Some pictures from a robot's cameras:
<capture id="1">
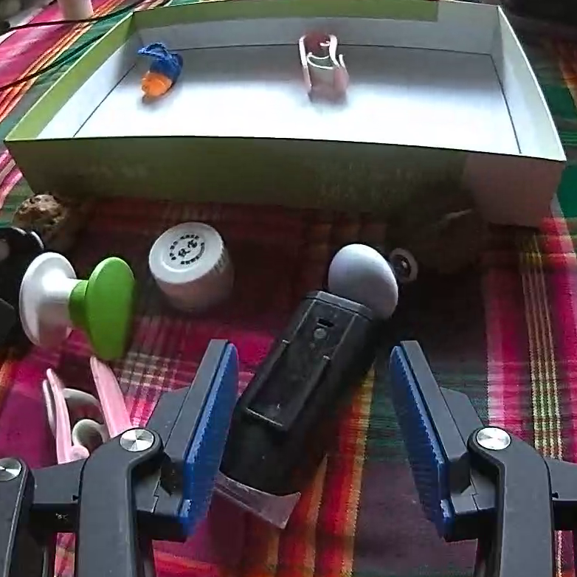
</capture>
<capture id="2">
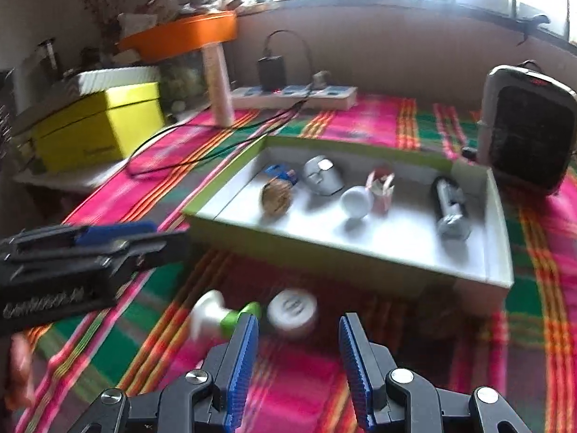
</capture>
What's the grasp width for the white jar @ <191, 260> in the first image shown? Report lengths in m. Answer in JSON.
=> {"value_m": 0.027}
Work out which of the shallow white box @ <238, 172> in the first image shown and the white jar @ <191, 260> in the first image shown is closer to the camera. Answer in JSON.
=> {"value": "white jar"}
